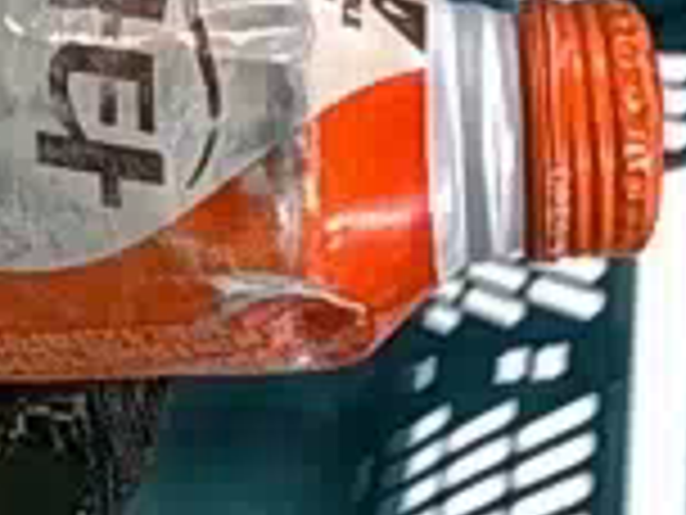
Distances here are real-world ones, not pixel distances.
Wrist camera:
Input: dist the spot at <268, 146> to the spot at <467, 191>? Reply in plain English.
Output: The distance from the spot at <268, 146> to the spot at <467, 191> is 0.029m.
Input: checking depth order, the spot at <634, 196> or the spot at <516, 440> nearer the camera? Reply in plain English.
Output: Between the spot at <516, 440> and the spot at <634, 196>, the nearer to the camera turns out to be the spot at <634, 196>.
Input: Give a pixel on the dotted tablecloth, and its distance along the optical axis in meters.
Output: I can't tell, because I don't see any dotted tablecloth.
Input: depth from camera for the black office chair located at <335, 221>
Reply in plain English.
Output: This photo doesn't show any black office chair.
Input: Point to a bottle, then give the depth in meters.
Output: <372, 160>, 0.127m
